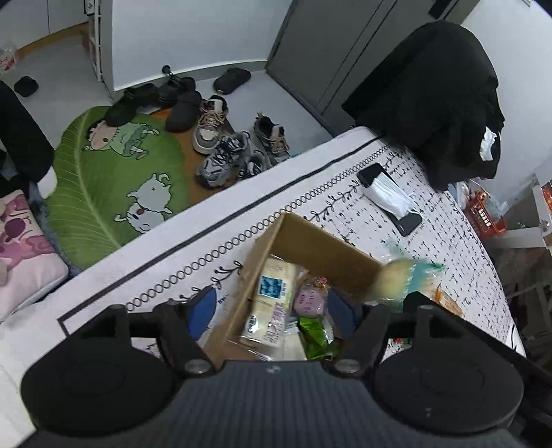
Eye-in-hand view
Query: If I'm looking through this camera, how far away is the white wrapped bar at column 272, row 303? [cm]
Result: 26.4 cm
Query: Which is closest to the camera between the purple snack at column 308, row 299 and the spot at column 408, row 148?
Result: The purple snack at column 308, row 299
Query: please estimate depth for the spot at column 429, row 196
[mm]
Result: 503 mm
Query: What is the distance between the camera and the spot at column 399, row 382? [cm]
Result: 5.0 cm
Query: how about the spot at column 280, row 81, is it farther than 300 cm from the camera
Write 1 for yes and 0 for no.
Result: 0
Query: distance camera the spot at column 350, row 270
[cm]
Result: 29.7 cm
